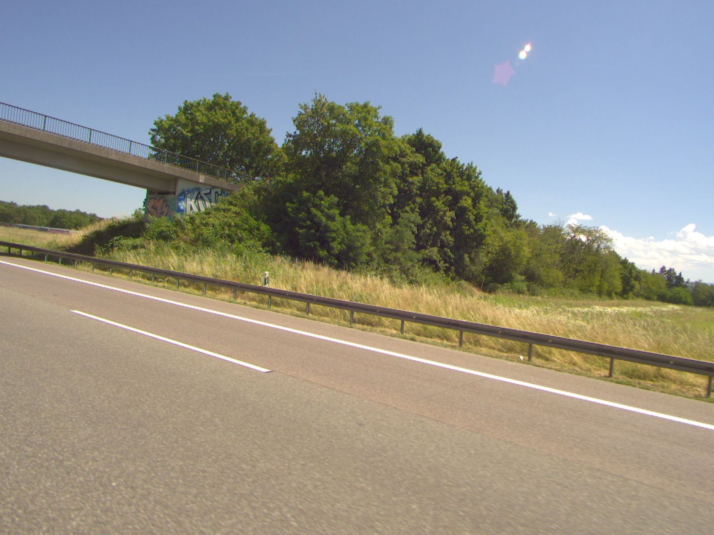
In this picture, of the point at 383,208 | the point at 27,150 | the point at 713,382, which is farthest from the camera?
the point at 383,208

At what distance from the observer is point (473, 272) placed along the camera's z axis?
4604cm

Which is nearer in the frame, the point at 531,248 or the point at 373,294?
the point at 373,294

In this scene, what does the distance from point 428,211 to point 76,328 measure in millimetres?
43055

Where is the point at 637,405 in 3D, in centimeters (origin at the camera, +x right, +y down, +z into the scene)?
(497, 235, 747)

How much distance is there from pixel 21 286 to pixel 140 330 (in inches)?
298

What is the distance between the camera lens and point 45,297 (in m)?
11.8

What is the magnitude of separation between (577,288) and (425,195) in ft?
148

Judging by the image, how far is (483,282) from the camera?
164 ft

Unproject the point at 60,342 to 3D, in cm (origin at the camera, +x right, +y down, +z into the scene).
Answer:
(-437, 108, 677)

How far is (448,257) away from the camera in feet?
143

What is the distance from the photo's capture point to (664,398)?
850 cm

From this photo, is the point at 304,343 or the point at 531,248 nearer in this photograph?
the point at 304,343

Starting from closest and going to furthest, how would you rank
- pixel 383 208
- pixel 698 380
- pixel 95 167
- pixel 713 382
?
pixel 713 382, pixel 698 380, pixel 95 167, pixel 383 208

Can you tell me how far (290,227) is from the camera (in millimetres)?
32648

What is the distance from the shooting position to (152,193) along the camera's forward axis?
3801 cm

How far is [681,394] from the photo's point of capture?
9.14m

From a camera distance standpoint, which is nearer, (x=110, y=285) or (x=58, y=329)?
(x=58, y=329)

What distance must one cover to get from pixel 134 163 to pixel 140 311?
77.4 feet

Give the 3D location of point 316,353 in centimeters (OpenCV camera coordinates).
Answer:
(-78, 161, 854)

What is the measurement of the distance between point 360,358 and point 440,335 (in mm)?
6920

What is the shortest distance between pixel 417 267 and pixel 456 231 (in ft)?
24.5

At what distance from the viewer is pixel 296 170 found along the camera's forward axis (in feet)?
119
